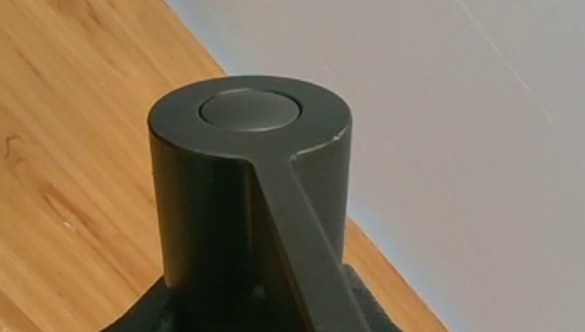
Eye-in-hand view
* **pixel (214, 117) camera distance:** 10.6cm
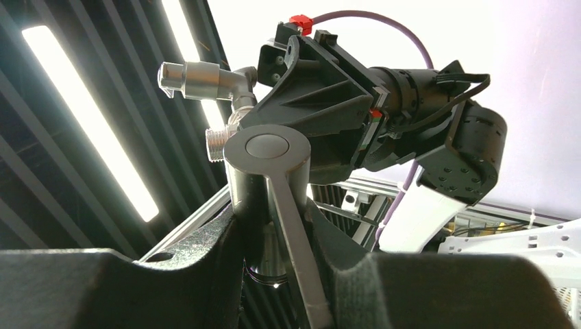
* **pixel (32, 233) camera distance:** 151.5cm
